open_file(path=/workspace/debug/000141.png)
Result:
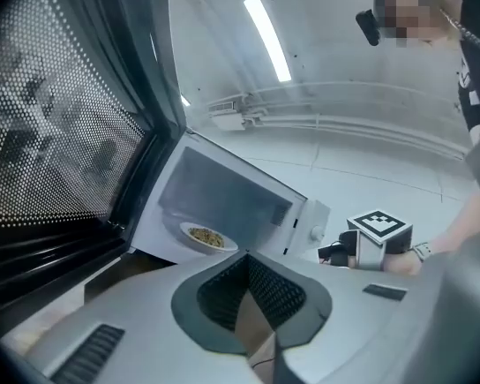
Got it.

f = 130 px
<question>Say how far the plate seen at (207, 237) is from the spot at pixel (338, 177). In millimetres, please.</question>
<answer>2418 mm</answer>
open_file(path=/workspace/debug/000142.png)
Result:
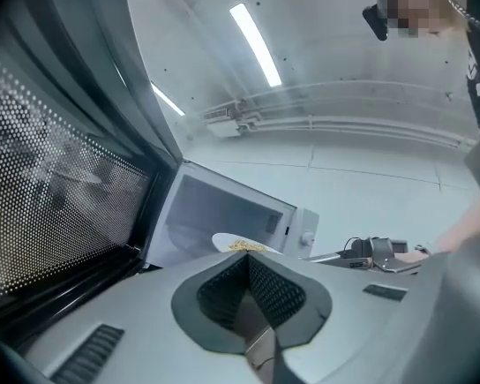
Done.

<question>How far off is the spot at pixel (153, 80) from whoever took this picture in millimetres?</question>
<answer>2714 mm</answer>
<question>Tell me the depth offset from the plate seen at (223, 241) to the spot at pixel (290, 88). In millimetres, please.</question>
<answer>1584 mm</answer>
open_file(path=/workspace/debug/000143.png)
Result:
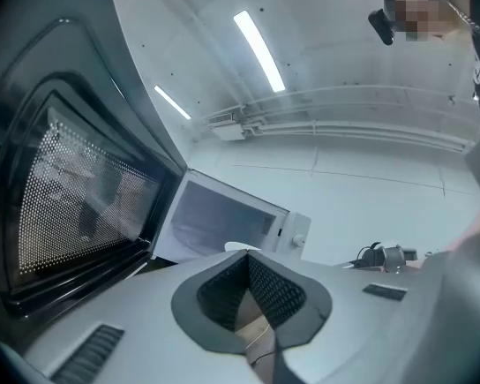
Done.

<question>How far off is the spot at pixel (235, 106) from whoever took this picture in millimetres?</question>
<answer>2656 mm</answer>
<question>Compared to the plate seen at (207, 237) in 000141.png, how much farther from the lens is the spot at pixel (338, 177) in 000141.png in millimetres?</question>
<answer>1615 mm</answer>
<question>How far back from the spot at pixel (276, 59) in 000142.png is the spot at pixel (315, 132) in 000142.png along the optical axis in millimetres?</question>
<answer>747 mm</answer>
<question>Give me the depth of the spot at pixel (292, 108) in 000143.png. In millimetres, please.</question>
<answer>2430 mm</answer>
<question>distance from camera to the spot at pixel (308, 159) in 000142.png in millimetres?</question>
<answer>2350 mm</answer>
